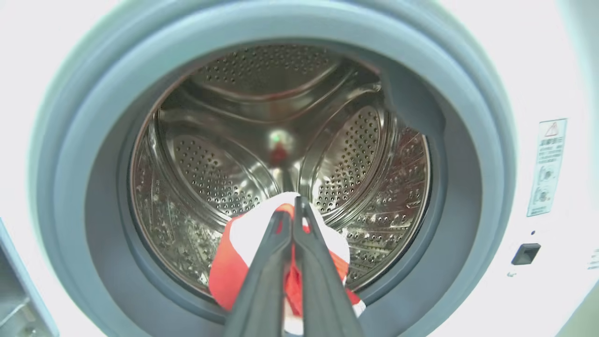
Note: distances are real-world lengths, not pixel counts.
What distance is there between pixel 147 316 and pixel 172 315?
0.078 ft

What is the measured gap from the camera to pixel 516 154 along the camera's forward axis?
0.554 ft

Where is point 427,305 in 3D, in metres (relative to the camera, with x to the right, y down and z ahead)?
(0.119, 0.119, 0.209)

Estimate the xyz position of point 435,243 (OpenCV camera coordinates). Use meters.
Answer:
(0.128, 0.060, 0.212)

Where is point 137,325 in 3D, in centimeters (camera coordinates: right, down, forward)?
(-13.9, 12.5, 18.7)

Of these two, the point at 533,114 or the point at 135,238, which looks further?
the point at 135,238

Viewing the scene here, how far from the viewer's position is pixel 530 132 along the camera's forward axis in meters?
0.16

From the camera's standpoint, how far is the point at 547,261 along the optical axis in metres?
0.20

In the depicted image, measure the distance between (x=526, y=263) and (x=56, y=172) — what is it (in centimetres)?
38.1

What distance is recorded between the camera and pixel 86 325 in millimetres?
181

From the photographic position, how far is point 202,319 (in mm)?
233

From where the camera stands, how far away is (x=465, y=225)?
7.39 inches

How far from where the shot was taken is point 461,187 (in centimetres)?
18.4

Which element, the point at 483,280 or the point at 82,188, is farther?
the point at 483,280

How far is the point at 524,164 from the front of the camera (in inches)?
6.81

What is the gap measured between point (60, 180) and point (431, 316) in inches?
12.15

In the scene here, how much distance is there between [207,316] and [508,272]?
309 millimetres

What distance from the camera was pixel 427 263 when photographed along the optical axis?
0.22m

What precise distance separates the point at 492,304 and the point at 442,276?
80 mm
